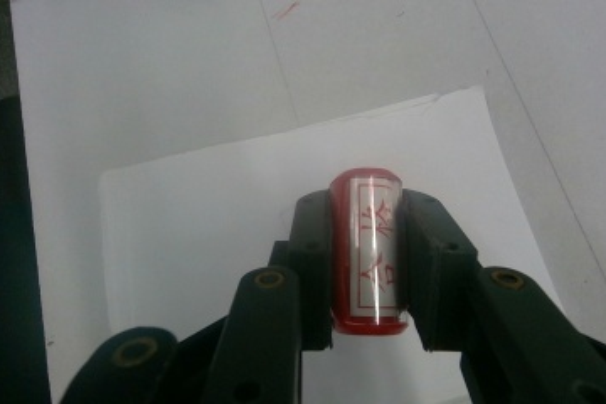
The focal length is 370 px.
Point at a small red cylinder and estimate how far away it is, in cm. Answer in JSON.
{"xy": [366, 189], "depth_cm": 10.0}
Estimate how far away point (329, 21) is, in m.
0.160
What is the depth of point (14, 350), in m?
0.139
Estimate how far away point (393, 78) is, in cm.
15.3
